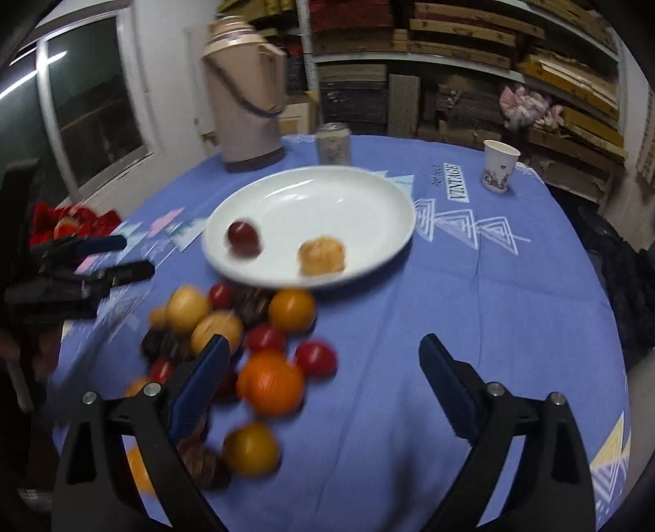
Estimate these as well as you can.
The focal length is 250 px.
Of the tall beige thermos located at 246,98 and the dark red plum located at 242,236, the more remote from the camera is the tall beige thermos.
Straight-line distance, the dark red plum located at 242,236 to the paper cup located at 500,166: 0.42 m.
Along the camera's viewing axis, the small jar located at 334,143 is 0.40 m out.
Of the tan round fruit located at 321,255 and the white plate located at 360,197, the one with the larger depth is the white plate.
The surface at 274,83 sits 0.42 m from the camera.
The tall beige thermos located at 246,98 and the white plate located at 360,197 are 0.31 m apart.
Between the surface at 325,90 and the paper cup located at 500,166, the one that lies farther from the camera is the surface at 325,90.
